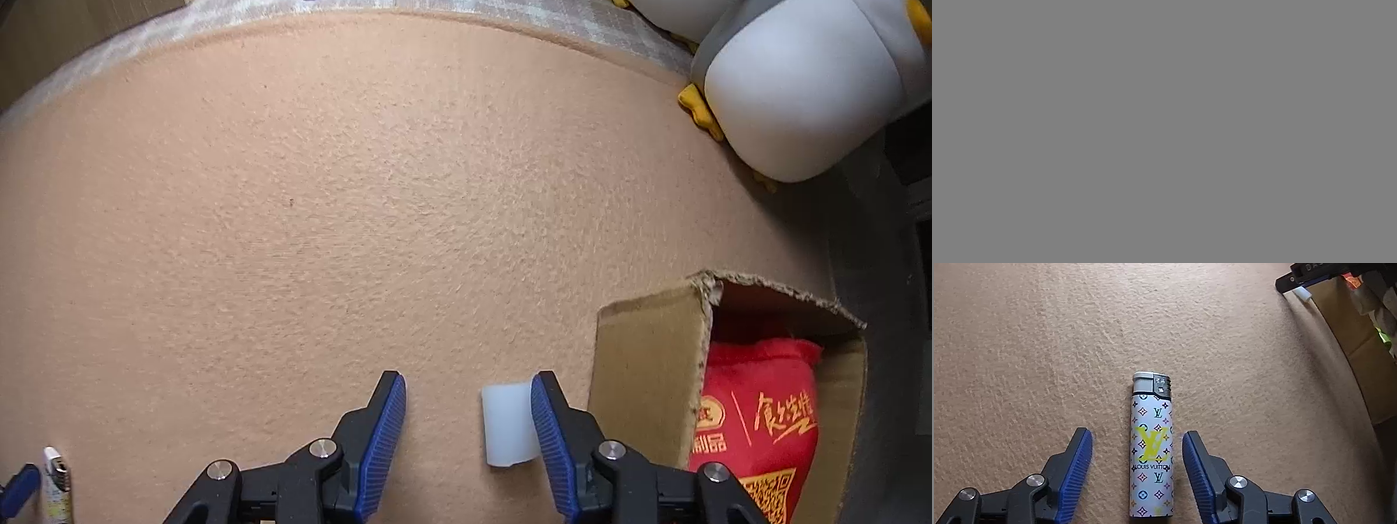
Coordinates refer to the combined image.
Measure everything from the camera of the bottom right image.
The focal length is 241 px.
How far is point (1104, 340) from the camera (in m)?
0.159
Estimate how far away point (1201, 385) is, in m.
0.158
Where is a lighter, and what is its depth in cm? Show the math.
Position in the image: (1152, 451)
Opposite edges: (1130, 444), (1172, 444)
Apparent size = 1172 - 1130 = 42 px
Physical size ≈ 2.2 cm
Distance = focal length × physical size / apparent size = 241 × 2.2 / 42 = 12.6 cm
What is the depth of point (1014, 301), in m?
0.159
